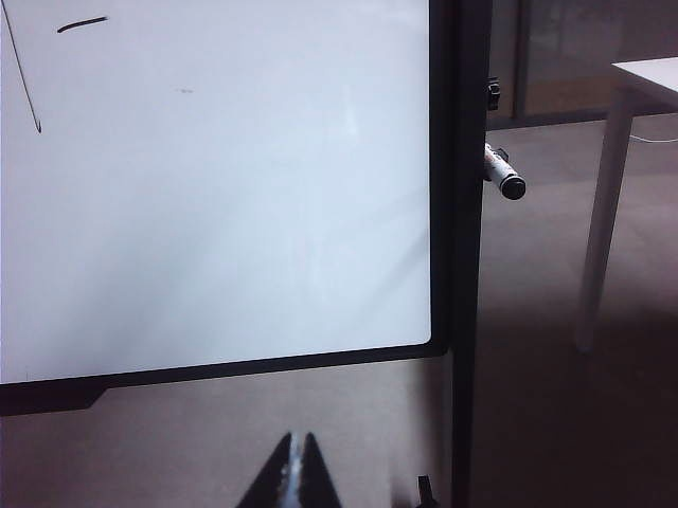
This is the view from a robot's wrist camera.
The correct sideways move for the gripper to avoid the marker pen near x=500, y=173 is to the left.
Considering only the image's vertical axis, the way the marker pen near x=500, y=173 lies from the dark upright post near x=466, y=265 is up.
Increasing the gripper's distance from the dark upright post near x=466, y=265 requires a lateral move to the left.
